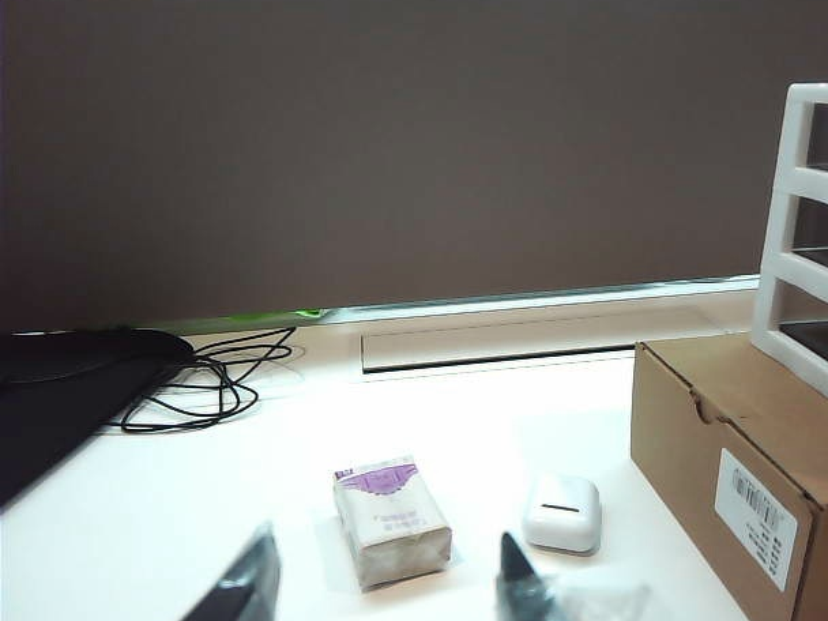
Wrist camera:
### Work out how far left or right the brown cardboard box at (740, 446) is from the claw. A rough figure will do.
right 0.15 meters

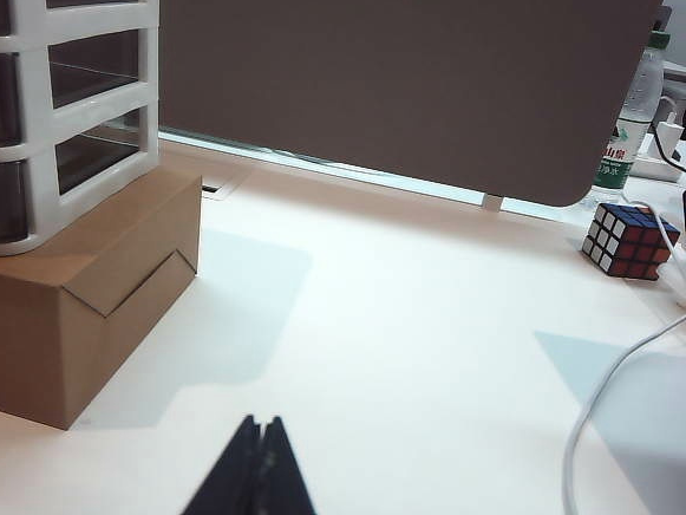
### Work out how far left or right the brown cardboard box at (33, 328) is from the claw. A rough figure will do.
left 0.13 meters

